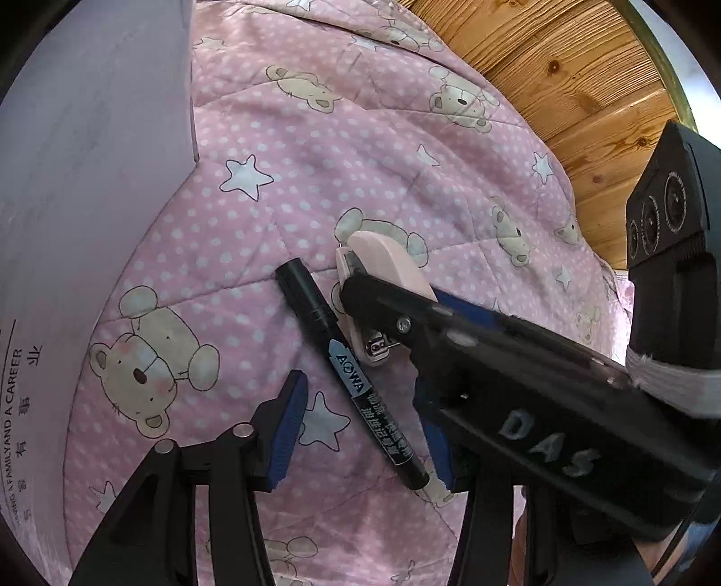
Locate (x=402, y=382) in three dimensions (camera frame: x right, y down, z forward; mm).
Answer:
(22, 41, 141)

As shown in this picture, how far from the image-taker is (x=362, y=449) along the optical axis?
0.416 feet

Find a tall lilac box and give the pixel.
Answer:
(90, 180)

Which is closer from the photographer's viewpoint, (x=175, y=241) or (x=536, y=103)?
(x=175, y=241)

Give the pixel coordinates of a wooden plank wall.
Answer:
[563, 90]

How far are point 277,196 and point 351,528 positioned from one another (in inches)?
7.13

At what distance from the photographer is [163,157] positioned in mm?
77

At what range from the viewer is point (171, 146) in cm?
7.6

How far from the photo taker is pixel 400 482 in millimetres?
132

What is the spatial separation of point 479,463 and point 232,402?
100mm

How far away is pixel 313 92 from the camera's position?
0.426 ft

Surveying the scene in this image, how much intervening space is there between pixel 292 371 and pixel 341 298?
39 mm

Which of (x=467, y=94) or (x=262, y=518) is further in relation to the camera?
(x=467, y=94)

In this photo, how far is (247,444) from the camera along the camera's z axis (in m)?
0.071

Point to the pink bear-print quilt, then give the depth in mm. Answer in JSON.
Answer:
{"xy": [316, 135], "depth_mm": 132}

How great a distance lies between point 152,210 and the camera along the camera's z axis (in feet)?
0.307

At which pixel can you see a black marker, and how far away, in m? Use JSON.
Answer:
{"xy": [356, 383], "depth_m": 0.120}

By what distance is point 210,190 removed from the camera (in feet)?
0.375

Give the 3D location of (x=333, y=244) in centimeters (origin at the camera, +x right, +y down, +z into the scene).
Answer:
(-1.3, -3.1, 13.6)

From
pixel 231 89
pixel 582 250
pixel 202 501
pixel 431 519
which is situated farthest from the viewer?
pixel 582 250

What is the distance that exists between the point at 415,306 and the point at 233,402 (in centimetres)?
8.7

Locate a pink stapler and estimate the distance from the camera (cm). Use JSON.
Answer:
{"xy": [387, 256], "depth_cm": 11.7}
